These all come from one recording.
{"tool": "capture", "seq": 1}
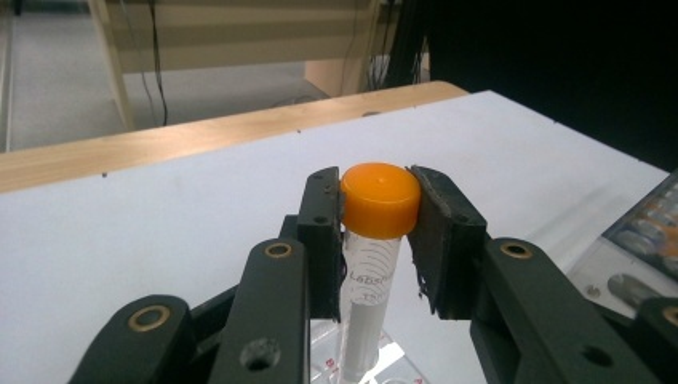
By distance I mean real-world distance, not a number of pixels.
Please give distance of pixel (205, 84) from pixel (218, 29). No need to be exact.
I'd say 802 mm.
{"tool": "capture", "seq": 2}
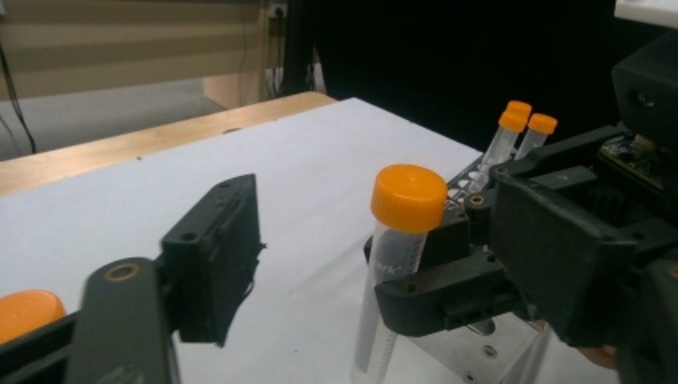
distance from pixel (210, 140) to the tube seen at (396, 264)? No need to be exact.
Best guess: 389 mm.
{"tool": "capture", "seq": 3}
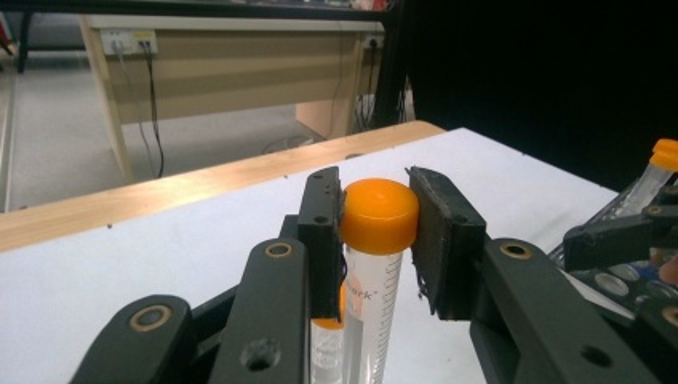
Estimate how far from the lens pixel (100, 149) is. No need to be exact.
The depth is 1886 mm.
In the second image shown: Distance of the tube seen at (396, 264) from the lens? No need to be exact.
106 mm.
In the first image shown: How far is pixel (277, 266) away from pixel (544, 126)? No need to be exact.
Estimated: 572 mm.
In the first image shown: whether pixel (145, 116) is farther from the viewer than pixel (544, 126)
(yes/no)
yes
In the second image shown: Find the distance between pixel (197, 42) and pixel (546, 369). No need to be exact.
Straight line: 1664 mm.
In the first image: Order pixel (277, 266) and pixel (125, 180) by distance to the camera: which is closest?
The nearer one is pixel (277, 266).
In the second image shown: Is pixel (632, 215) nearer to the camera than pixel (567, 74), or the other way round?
Pixel (632, 215).
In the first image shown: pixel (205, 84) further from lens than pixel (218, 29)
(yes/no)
yes
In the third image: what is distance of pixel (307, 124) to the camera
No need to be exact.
It's 2408 mm away.
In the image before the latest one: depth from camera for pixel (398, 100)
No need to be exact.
About 1274 mm.
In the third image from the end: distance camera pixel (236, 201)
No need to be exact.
I'd say 297 mm.
